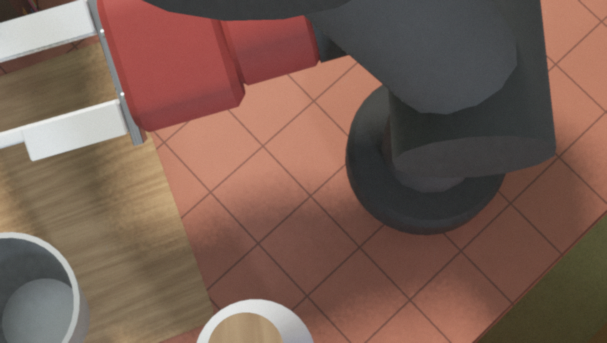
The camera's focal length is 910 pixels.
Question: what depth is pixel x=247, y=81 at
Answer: Approx. 48.7 centimetres.

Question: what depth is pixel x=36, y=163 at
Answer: Approx. 61.0 centimetres.

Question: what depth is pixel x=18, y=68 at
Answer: Approx. 62.7 centimetres.

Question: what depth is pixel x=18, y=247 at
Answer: Approx. 52.8 centimetres.

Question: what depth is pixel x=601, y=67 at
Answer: Approx. 63.2 centimetres.

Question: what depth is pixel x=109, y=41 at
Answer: Approx. 47.1 centimetres.

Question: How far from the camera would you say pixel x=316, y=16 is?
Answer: Approx. 31.0 centimetres.

